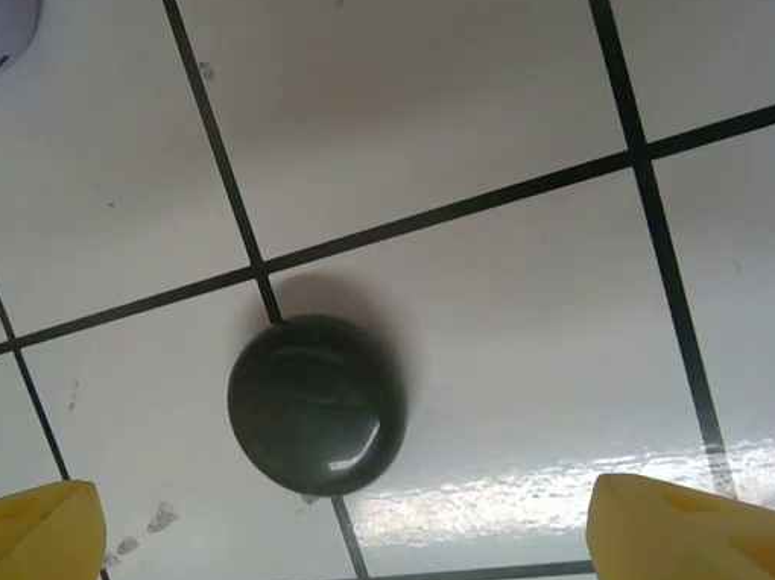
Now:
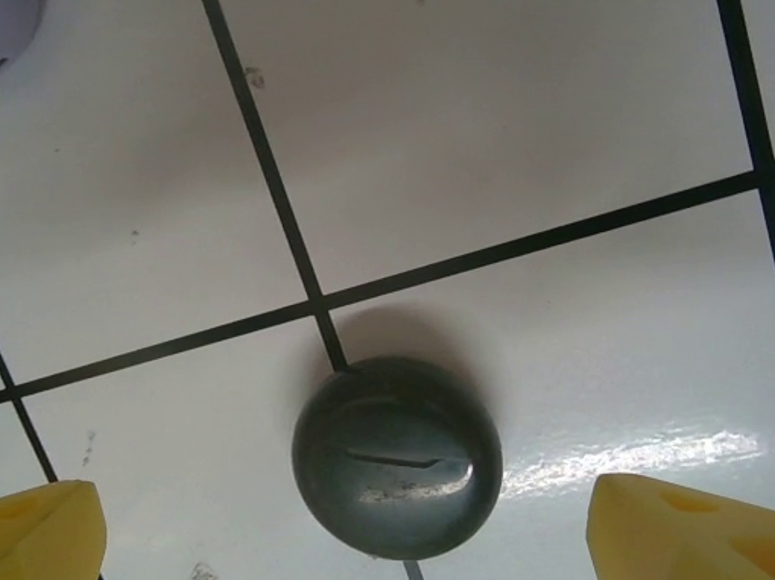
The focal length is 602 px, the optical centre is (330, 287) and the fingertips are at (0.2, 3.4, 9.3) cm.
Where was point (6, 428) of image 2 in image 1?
[8, 377]
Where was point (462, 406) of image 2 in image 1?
[373, 358]
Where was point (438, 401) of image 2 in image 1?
[352, 353]
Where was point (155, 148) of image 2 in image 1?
[128, 133]
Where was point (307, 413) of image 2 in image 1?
[242, 358]
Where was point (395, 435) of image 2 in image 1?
[314, 380]
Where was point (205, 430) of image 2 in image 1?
[168, 380]
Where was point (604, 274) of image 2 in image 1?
[502, 244]
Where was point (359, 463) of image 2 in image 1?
[282, 403]
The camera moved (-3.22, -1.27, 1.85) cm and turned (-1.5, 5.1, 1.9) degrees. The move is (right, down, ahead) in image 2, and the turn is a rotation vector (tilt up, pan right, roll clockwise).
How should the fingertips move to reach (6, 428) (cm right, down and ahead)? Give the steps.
Match in image 1: (8, 377)
Lens distortion: small
With the camera's turn undone = (8, 377) rotated by (1.5, -5.1, -1.9) degrees = (-60, 377)
Disparity in x = -60 - 6 = -66 px
Pixels from centre = -60 - 330 = -390 px
Depth = (focal length · move right - pixels from centre · move ahead) / disparity = (602 · (-3.22) - (-390) · 1.85) / (-66) = (-1938.44 - (-721.5)) / (-66) = -1216.94 / (-66) = 18.4 cm
Right of the camera ≈ -10.0 cm
Down from the camera ≈ 4.4 cm
Offset = (right, down, depth) - fingertips = (-10.0, 4.4, 18.4) - (0.2, 3.4, 9.3) = (-10.2, 1.0, 9.1) cm
If I closed now, would that point be between the fingertips? no
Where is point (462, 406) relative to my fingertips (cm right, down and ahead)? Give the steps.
Match in image 1: (373, 358)
Lens distortion: small
With the camera's turn undone = (373, 358) rotated by (1.5, -5.1, -1.9) degrees = (321, 341)
Disparity in x = 321 - 462 = -141 px
Pixels from centre = 321 - 330 = -9 px
Depth = (focal length · move right - pixels from centre · move ahead) / disparity = (602 · (-3.22) - (-9) · 1.85) / (-141) = (-1938.44 - (-16.65)) / (-141) = -1921.79 / (-141) = 13.6 cm
Right of the camera = (x - centre x) · depth / focal length = (462 - 330) · 13.6 / 602 = 3.0 cm
Down from the camera = (y - centre y) · depth / focal length = (406 - 287) · 13.6 / 602 = 2.7 cm
Offset = (right, down, depth) - fingertips = (3.0, 2.7, 13.6) - (0.2, 3.4, 9.3) = (2.8, -0.7, 4.3) cm
If I closed now, would that point be between the fingertips? no
